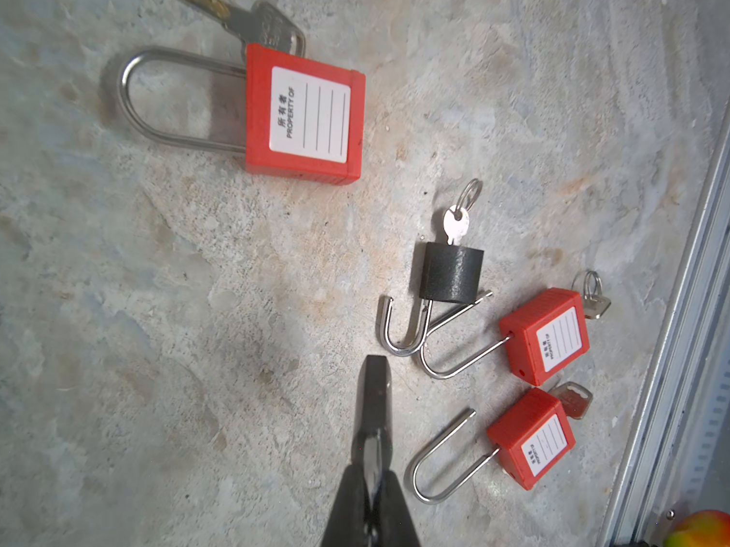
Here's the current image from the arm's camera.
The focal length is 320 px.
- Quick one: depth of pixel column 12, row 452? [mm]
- 117mm
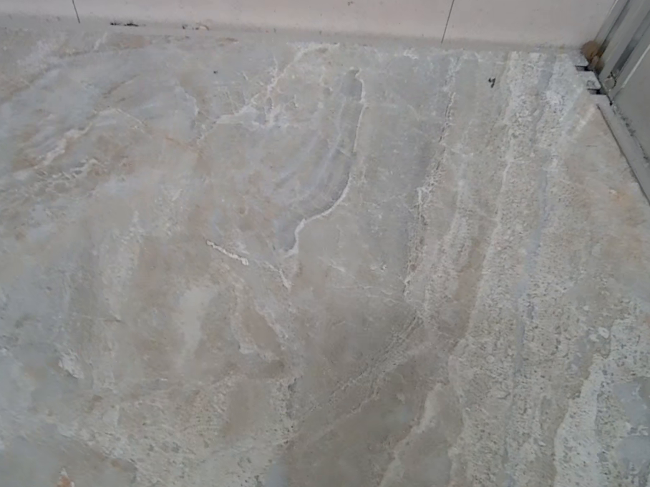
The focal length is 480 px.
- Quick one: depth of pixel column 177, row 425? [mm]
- 221mm
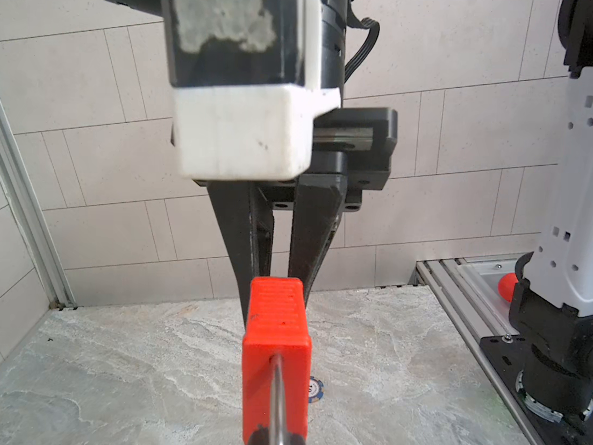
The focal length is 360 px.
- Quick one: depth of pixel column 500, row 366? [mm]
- 482mm
